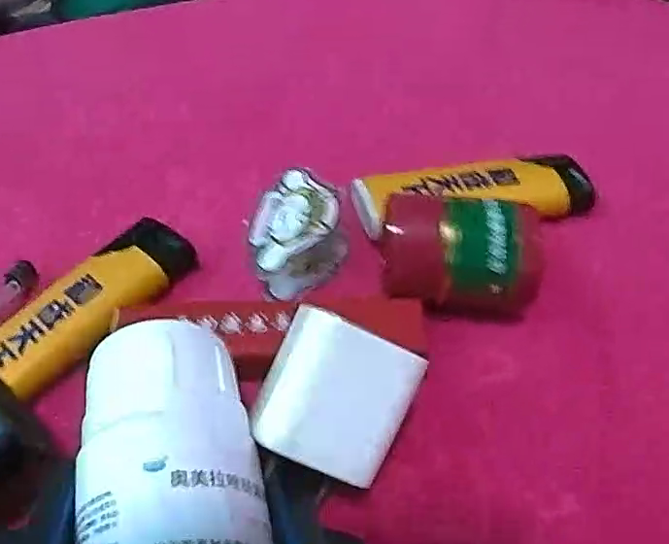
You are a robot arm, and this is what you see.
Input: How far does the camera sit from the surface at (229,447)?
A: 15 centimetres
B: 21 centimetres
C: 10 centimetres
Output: C
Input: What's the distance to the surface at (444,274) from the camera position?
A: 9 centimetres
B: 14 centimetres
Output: B
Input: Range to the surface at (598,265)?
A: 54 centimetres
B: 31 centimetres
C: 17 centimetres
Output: C
